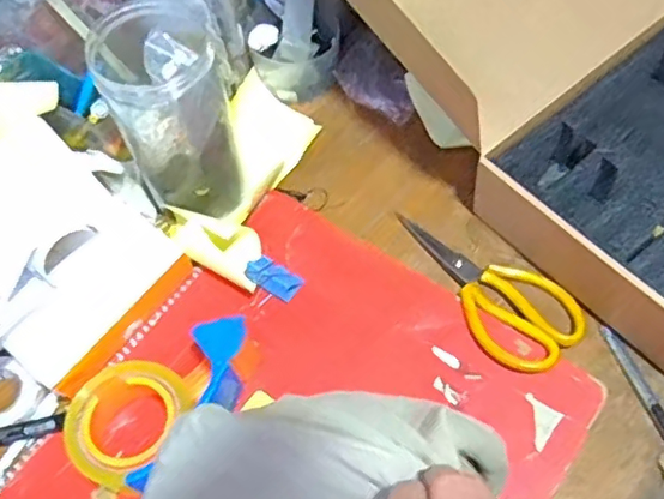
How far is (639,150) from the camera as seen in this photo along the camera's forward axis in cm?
66.5

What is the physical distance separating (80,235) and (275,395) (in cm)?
20.6

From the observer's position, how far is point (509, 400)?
0.578 metres

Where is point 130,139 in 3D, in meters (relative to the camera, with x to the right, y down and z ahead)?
(-0.173, -0.093, 0.613)

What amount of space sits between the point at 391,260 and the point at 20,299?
0.319 m

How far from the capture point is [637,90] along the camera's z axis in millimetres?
687

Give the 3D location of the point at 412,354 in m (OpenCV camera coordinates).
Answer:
(0.072, 0.093, 0.603)

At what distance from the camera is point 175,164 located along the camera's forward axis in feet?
2.055

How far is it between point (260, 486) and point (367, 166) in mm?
449

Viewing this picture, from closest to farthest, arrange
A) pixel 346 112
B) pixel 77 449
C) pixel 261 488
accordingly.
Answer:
1. pixel 261 488
2. pixel 77 449
3. pixel 346 112

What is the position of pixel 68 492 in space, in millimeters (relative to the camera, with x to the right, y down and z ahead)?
(-211, 197, 562)

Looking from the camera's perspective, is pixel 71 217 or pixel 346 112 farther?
pixel 346 112

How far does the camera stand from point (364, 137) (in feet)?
2.451

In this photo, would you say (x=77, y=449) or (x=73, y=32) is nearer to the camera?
(x=77, y=449)

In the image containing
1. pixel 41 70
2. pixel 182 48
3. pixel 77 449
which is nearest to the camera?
pixel 77 449

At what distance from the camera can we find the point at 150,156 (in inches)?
24.64

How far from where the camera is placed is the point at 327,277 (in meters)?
0.650

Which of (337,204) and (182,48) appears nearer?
(182,48)

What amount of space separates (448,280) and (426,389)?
0.355 feet

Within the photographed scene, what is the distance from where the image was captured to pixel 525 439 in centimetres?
56.0

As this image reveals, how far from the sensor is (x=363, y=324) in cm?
62.3

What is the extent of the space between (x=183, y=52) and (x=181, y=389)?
0.277m

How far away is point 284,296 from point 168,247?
11.5 cm
